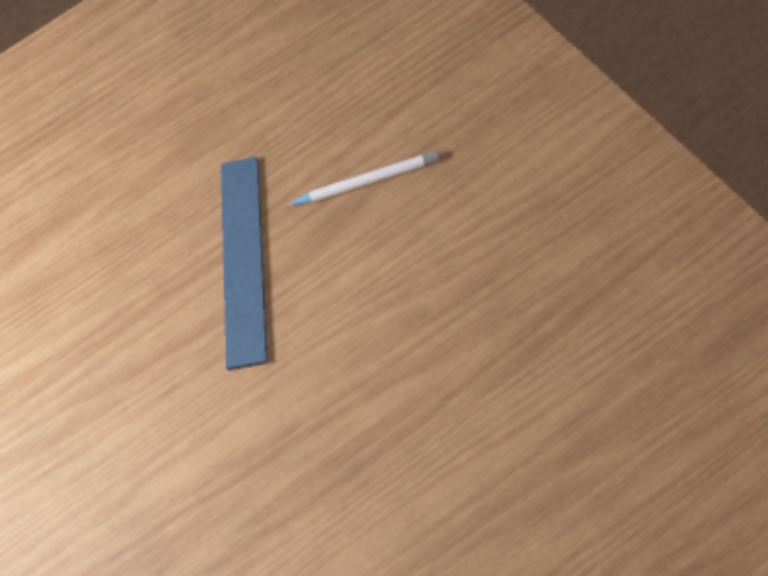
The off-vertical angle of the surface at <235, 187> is 90°.
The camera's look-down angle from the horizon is 58°.
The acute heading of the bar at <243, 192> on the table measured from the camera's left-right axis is 85°.
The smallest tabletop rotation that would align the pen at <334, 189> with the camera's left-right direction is 13°.
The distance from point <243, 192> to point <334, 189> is 87 mm.
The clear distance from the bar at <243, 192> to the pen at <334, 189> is 24 mm.
